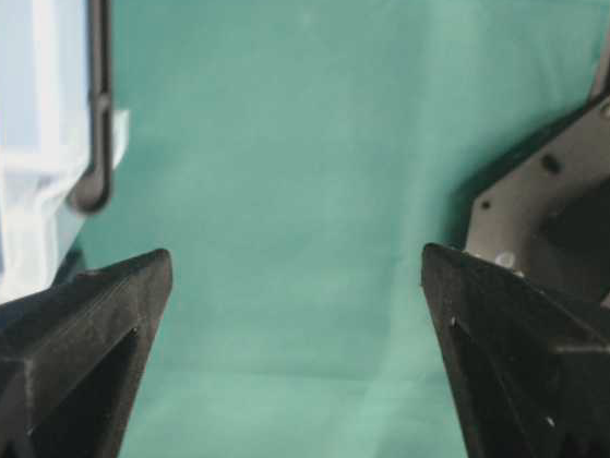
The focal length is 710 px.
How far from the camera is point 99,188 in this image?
301 millimetres

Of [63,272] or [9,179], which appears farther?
[63,272]

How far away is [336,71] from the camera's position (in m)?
0.38

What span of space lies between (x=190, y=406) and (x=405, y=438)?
0.15m

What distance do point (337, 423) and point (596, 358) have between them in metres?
0.40

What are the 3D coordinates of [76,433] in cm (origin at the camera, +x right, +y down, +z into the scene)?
(-3.9, 3.5, 12.0)

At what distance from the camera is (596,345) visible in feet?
0.30

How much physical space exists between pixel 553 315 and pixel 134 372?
7.8cm

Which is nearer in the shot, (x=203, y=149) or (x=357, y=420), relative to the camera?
(x=203, y=149)

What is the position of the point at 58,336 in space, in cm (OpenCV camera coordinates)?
(-3.6, 1.6, 10.2)

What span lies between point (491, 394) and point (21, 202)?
0.17 m

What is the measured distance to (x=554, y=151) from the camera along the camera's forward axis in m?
0.38

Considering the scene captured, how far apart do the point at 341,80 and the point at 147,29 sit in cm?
10.4

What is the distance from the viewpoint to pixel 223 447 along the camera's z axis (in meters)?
0.48

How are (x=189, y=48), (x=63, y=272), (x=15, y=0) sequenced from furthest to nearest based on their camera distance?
1. (x=63, y=272)
2. (x=189, y=48)
3. (x=15, y=0)

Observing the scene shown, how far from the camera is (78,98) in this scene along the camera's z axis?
0.750ft

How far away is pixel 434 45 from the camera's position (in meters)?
0.38

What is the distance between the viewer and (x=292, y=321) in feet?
1.45

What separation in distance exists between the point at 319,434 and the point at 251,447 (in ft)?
0.15

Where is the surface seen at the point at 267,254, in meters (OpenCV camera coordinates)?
(-0.022, 0.015, 0.423)

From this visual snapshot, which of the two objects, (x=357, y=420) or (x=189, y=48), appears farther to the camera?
(x=357, y=420)

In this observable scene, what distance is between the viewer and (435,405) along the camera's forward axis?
47.0 cm

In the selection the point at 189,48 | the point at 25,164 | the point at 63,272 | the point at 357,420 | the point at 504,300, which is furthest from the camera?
the point at 357,420
